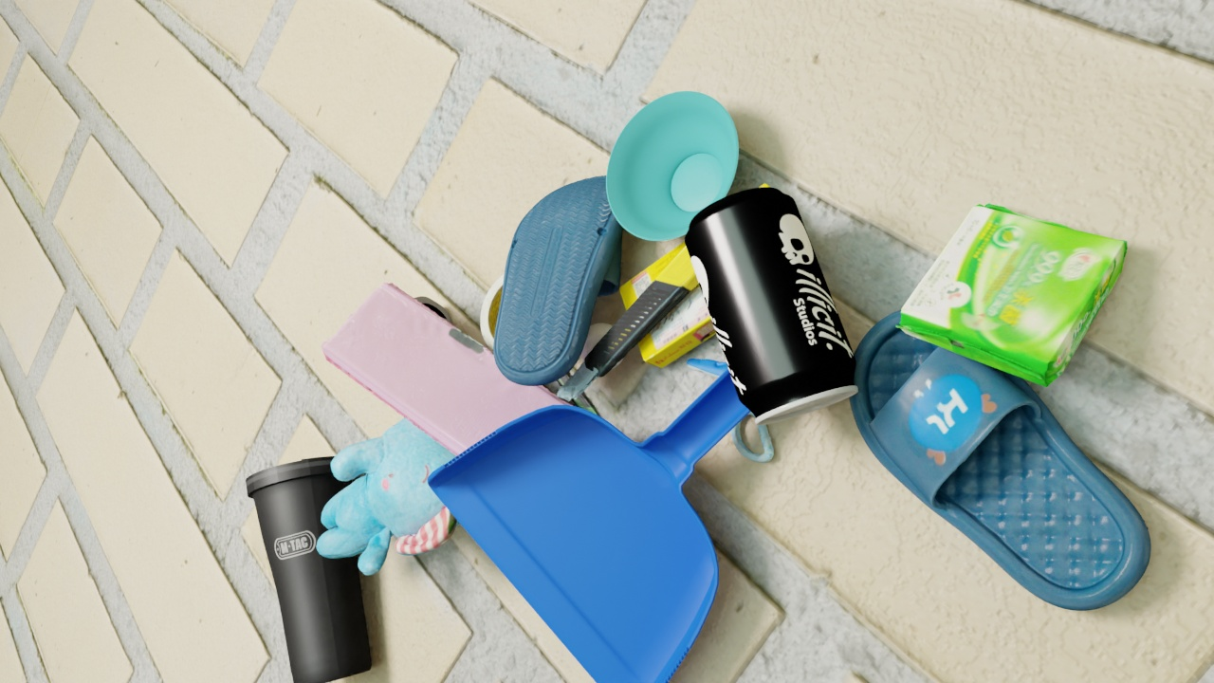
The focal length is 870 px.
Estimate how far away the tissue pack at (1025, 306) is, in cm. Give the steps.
Opposite edges: (937, 257), (1094, 318)
Actual size parallel to the image plane ~ 10.4 cm
Apparent size = sqrt((1094 - 937)**2 + (318 - 257)**2) = 168 px
Depth = focal length * actual size / apparent size = 870 * 10.4 / 168 = 53.9 cm
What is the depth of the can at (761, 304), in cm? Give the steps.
Opposite edges: (727, 197), (809, 411)
Actual size parallel to the image plane ~ 15.5 cm
Apparent size = sqrt((809 - 727)**2 + (411 - 197)**2) = 229 px
Depth = focal length * actual size / apparent size = 870 * 15.5 / 229 = 58.9 cm
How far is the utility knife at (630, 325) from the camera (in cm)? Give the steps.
Opposite edges: (556, 394), (690, 262)
Actual size parallel to the image plane ~ 14.8 cm
Apparent size = sqrt((690 - 556)**2 + (394 - 262)**2) = 188 px
Depth = focal length * actual size / apparent size = 870 * 14.8 / 188 = 68.5 cm
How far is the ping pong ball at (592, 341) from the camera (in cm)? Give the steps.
Opposite edges: (610, 323), (579, 362)
Actual size parallel to the image plane ~ 4.1 cm
Apparent size = sqrt((610 - 579)**2 + (362 - 323)**2) = 50 px
Depth = focal length * actual size / apparent size = 870 * 4.1 / 50 = 71.3 cm
